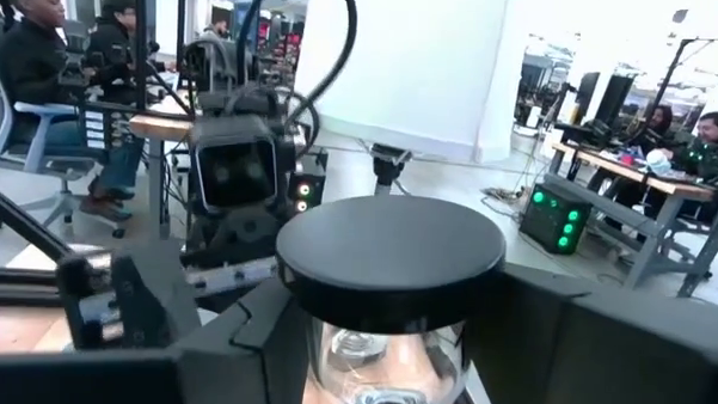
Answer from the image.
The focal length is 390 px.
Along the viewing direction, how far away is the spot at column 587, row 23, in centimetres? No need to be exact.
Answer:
435 cm.
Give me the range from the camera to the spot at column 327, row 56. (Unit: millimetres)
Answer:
377 mm.
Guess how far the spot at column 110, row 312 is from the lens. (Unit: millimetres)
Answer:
186 mm.
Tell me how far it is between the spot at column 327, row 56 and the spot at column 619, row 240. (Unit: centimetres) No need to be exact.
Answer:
347 cm.
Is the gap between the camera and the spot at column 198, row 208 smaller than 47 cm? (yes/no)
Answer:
Yes.
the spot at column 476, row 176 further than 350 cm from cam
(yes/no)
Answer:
Yes.
